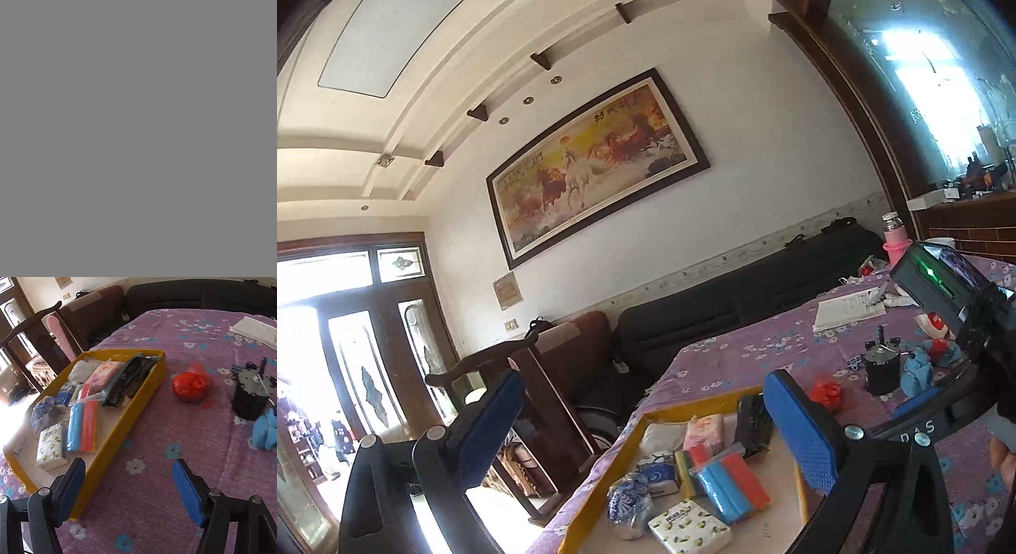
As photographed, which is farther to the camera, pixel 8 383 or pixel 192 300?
pixel 8 383

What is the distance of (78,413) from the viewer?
0.766 feet

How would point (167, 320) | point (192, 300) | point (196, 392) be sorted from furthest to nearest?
1. point (192, 300)
2. point (167, 320)
3. point (196, 392)

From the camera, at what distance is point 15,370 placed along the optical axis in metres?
2.239

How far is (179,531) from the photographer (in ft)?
0.424

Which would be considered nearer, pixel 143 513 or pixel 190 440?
pixel 143 513

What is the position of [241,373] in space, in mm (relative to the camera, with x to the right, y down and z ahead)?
(147, -60, 181)

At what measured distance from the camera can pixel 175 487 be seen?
0.541ft

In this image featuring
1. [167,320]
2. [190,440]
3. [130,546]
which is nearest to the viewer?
[130,546]

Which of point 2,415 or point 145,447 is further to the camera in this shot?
point 2,415

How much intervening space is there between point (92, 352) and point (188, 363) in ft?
0.791

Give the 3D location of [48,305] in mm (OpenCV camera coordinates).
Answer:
(-1627, -2065, 1991)

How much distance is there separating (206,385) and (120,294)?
1.864m

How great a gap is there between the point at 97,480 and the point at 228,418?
0.658ft

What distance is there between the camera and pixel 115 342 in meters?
0.449

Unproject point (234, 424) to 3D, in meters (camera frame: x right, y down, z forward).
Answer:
(0.138, 0.012, 0.192)

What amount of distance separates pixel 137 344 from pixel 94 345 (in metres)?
1.097

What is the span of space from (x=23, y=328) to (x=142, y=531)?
0.939m

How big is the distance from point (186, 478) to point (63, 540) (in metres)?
0.185

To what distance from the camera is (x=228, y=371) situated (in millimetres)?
257

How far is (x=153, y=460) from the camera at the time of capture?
0.194 meters

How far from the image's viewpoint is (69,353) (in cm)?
128.2

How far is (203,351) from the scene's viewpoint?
0.308m
